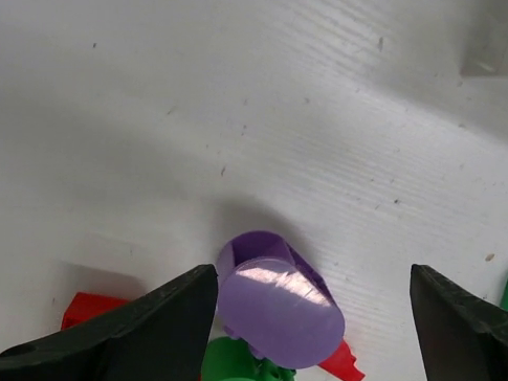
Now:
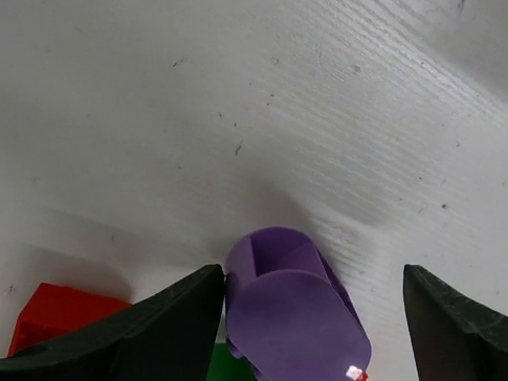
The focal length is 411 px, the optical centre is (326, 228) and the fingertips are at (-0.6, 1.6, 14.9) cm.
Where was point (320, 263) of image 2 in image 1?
[290, 256]
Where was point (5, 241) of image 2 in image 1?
[49, 260]
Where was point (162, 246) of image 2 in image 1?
[171, 255]
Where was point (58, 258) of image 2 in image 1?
[89, 271]
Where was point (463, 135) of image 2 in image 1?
[401, 142]
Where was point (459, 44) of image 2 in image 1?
[384, 73]
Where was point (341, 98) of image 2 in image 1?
[299, 124]
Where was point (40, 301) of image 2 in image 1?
[79, 305]
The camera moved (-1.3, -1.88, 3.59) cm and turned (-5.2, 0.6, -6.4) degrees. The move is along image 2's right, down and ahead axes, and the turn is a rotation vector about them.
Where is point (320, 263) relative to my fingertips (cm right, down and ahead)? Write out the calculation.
Match in image 1: (290, 256)
Lens distortion: small
Without the rotation = (290, 256) rotated by (5.2, -0.6, 6.4) degrees = (285, 214)
Shift in y = 214 − 263 = -49 px
Pixels from centre = 214 − 228 = -14 px
Depth = (focal length × move down − pixels from centre × move ahead) ÷ shift = (411 × (-1.88) − (-14) × 3.59) ÷ (-49) = (-772.68 − (-50.26)) ÷ (-49) = -722.42 ÷ (-49) = 14.7 cm
Right of the camera = (x − centre x) × depth ÷ focal length = (320 − 326) × 14.7 ÷ 411 = -0.2 cm
Down from the camera = (y − centre y) × depth ÷ focal length = (263 − 228) × 14.7 ÷ 411 = 1.3 cm
Offset = (right, down, depth) − fingertips = (-0.2, 1.3, 14.7) − (-0.6, 1.6, 14.9) = (0.4, -0.3, -0.2) cm
Would closing now pinch that exact spot? yes
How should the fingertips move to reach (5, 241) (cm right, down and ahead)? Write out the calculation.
Match in image 1: (49, 260)
Lens distortion: small
Without the rotation = (49, 260) rotated by (5.2, -0.6, 6.4) degrees = (43, 191)
Shift in y = 191 − 241 = -50 px
Pixels from centre = 191 − 228 = -37 px
Depth = (focal length × move down − pixels from centre × move ahead) ÷ shift = (411 × (-1.88) − (-37) × 3.59) ÷ (-50) = (-772.68 − (-132.83)) ÷ (-50) = -639.85 ÷ (-50) = 12.8 cm
Right of the camera = (x − centre x) × depth ÷ focal length = (5 − 326) × 12.8 ÷ 411 = -10.0 cm
Down from the camera = (y − centre y) × depth ÷ focal length = (241 − 228) × 12.8 ÷ 411 = 0.4 cm
Offset = (right, down, depth) − fingertips = (-10.0, 0.4, 12.8) − (-0.6, 1.6, 14.9) = (-9.4, -1.2, -2.1) cm
Would closing now pinch that exact spot? no
